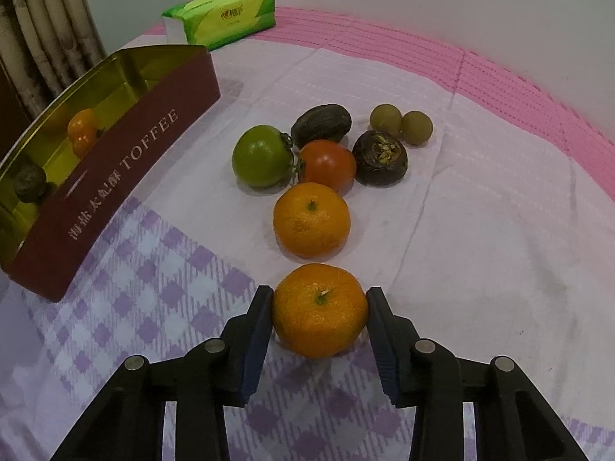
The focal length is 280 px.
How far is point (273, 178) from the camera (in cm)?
15.4
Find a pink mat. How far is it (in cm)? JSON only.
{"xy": [507, 88], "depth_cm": 25.5}
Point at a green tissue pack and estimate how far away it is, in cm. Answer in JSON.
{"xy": [223, 17], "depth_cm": 25.9}
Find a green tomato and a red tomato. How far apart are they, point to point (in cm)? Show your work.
Green tomato: pixel (262, 156), depth ≈ 14.7 cm
Red tomato: pixel (327, 165), depth ≈ 14.8 cm
Offset in the image plane ≈ 3.6 cm
Depth offset = 14.8 − 14.7 = 0.1 cm
Straight-line distance = √(offset in the image plane² + depth offset²) = √(3.6² + 0.1²) = 3.6 cm
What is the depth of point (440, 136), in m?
0.198
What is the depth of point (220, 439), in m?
0.045
